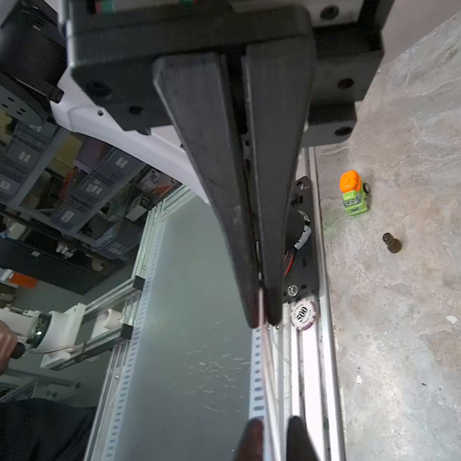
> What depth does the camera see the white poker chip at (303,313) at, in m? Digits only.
0.433
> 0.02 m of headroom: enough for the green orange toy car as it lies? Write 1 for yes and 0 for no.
0
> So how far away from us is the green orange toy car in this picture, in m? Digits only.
0.429
